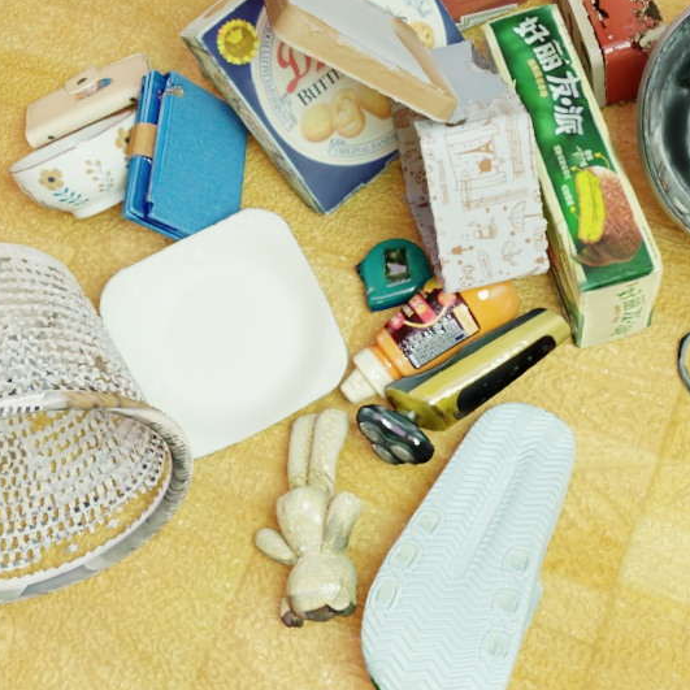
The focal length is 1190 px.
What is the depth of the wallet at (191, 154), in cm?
96.2
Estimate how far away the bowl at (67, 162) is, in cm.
97.7
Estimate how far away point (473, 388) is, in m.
0.827
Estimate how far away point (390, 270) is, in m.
0.923
